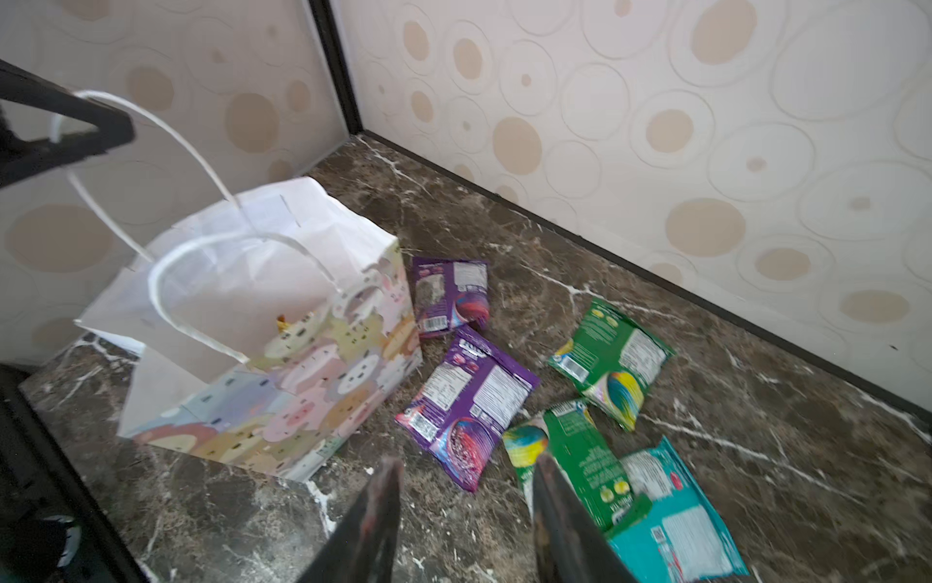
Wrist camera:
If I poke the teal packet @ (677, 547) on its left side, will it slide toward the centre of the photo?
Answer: No
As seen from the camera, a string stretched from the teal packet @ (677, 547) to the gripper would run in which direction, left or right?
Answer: Left
